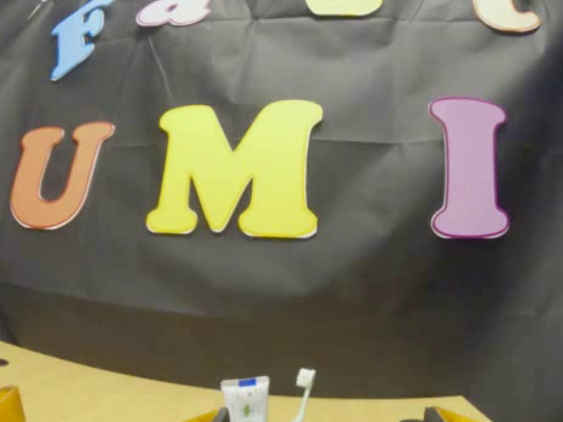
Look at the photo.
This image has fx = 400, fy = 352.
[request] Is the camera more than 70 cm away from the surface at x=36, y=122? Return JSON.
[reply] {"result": true}
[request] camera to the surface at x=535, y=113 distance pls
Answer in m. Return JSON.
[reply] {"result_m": 0.671}
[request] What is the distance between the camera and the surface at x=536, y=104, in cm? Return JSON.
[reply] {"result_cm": 67.3}
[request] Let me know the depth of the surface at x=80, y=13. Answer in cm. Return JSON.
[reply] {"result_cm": 109.0}
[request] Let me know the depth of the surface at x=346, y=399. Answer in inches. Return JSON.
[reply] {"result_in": 26.3}
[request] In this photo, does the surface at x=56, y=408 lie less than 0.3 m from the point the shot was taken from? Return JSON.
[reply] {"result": false}
